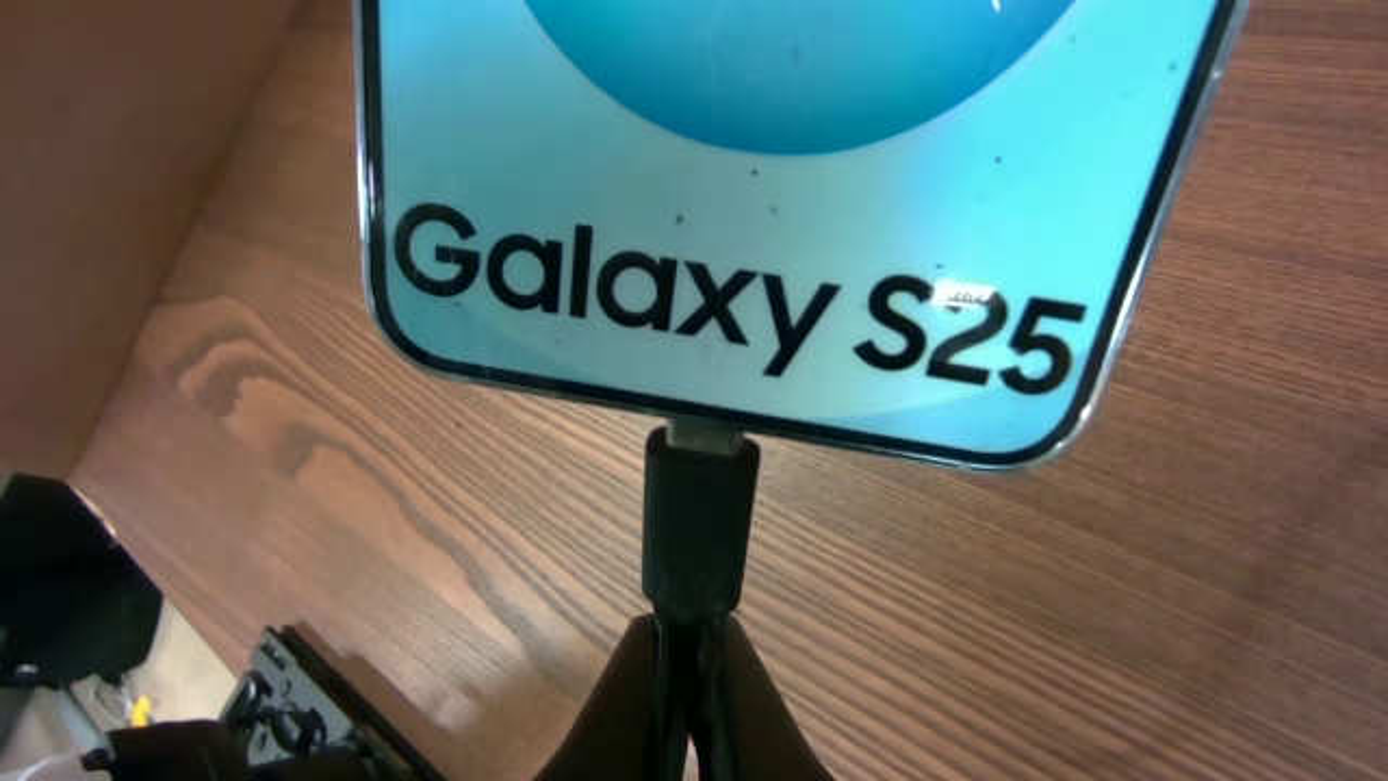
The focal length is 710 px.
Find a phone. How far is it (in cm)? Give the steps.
Pixel: (777, 218)
Opposite edges: (363, 234), (1154, 234)
Size in the image = 1154 - 363 = 791 px
Actual size ≈ 6.6 cm
Depth = focal length * actual size / size in the image = 710 * 6.6 / 791 = 5.9 cm
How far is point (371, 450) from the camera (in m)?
0.50
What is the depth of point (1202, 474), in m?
0.28
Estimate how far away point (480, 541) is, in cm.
43.8
